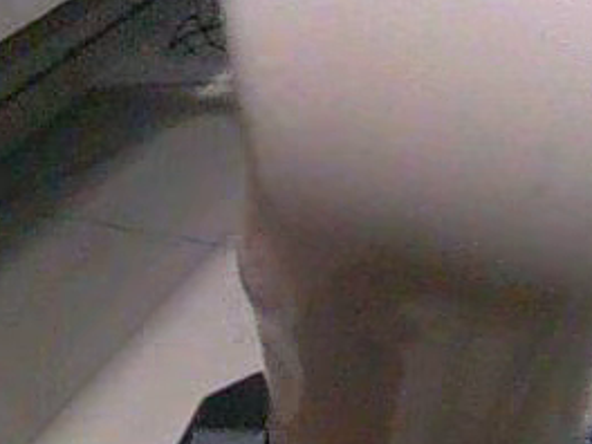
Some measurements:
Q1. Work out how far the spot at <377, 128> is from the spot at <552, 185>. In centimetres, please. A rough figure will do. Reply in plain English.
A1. The spot at <552, 185> lies at a distance from the spot at <377, 128> of about 1 cm.

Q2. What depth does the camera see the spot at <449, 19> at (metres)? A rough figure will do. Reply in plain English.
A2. From where the picture was taken, the spot at <449, 19> is about 0.05 m away.

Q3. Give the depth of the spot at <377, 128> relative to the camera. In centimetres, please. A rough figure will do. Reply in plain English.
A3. In camera coordinates, the spot at <377, 128> has a depth of 6 cm.

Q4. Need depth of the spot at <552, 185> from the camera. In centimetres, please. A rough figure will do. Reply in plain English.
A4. The camera sees the spot at <552, 185> at a depth of 5 cm.

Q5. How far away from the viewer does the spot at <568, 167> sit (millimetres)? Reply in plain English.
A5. Looking through the camera, the spot at <568, 167> is about 54 mm away.

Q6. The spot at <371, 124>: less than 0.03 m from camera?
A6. no

